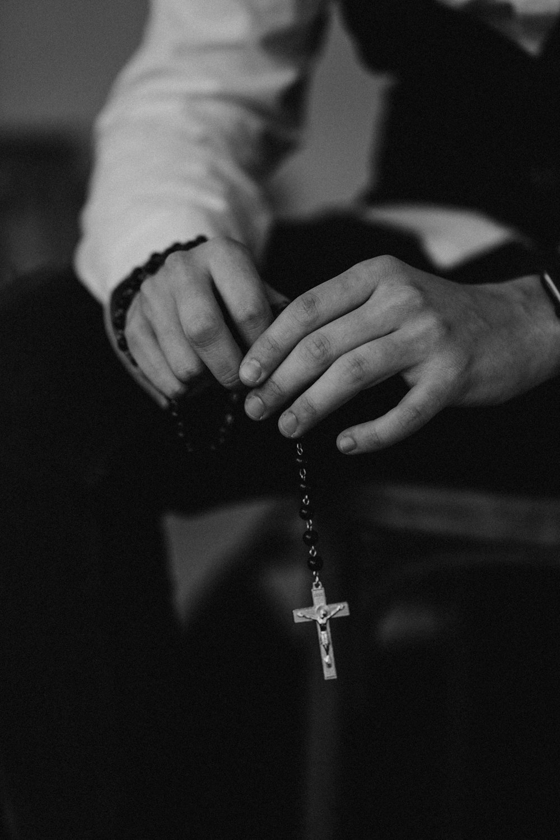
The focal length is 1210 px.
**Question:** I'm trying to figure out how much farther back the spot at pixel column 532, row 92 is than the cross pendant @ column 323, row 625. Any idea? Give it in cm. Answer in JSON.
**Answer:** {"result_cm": 13.0}

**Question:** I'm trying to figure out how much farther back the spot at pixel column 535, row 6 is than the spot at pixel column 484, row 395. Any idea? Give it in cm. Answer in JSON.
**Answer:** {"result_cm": 10.1}

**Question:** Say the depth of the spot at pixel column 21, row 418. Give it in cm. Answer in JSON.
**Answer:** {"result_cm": 65.0}

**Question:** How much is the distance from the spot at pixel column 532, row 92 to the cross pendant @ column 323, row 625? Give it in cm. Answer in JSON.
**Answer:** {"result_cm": 34.0}

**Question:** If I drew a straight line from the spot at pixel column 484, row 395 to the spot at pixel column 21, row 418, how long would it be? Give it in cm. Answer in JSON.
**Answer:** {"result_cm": 25.0}

